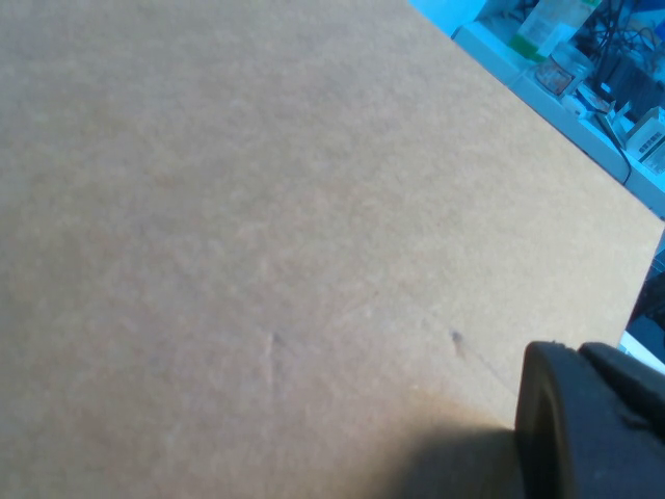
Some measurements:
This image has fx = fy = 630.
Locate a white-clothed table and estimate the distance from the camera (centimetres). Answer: White-clothed table not visible
Checking: how far is pixel column 307, row 453 from my camera right now, in centimetres? Leave out the unit. Answer: 22.6
For this image, is the camera closer to pixel column 204, row 440 or not, when compared with pixel column 561, row 286? (yes/no) Answer: Yes
Find the plain cardboard lid and give the pixel. Answer: column 260, row 209
